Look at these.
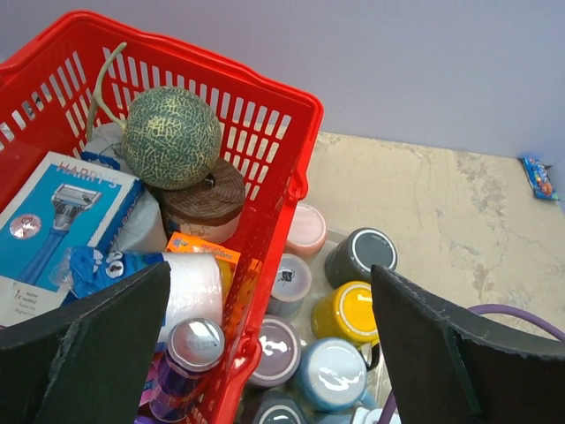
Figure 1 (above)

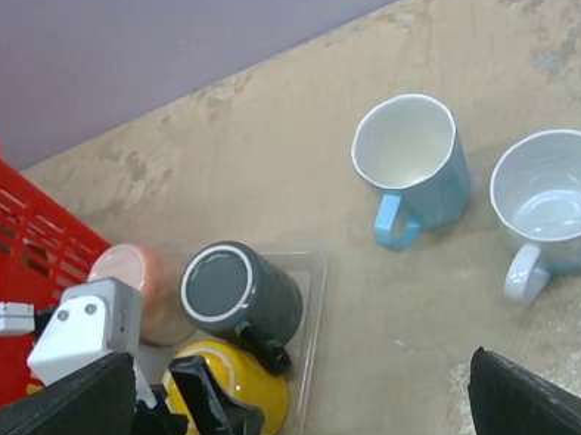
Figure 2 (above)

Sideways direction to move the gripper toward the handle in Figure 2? Right.
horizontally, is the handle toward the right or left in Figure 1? Left.
